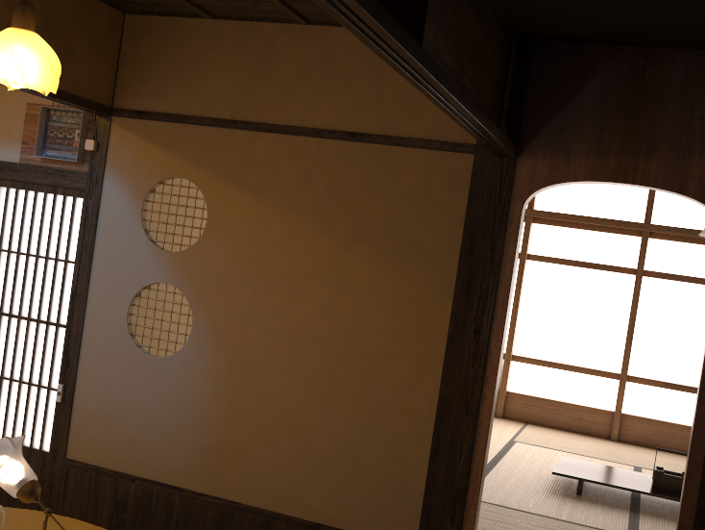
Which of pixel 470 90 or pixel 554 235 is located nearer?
pixel 470 90

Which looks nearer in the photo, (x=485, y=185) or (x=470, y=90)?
(x=470, y=90)

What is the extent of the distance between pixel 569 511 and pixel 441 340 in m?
1.85

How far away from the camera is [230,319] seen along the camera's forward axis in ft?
15.3

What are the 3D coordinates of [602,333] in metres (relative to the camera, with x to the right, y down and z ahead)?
(3.55, 0.97, 12.00)

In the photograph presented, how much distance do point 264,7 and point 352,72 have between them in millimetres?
556

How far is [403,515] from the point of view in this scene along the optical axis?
4306mm

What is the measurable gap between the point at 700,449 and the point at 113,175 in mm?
3435

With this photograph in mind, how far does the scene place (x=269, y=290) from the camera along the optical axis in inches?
181

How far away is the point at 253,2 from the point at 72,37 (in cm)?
102

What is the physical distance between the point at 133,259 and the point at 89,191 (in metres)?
0.49

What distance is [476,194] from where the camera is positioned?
4.22m

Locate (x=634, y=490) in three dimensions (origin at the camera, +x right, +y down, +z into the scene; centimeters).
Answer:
(189, 151, 567)

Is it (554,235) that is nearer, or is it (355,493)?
(355,493)

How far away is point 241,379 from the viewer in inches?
182

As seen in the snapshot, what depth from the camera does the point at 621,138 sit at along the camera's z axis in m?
4.00

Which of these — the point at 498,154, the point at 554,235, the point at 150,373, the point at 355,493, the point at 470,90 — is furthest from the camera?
the point at 554,235

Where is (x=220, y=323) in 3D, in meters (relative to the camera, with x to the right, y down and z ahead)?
(-0.72, 0.32, 4.68)

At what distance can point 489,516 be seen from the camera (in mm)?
5008

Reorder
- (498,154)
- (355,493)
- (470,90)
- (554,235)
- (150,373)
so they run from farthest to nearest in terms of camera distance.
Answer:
(554,235)
(150,373)
(355,493)
(498,154)
(470,90)

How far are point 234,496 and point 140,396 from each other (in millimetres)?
788

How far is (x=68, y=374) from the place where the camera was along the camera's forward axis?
4995 mm

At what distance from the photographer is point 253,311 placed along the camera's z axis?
15.2 feet
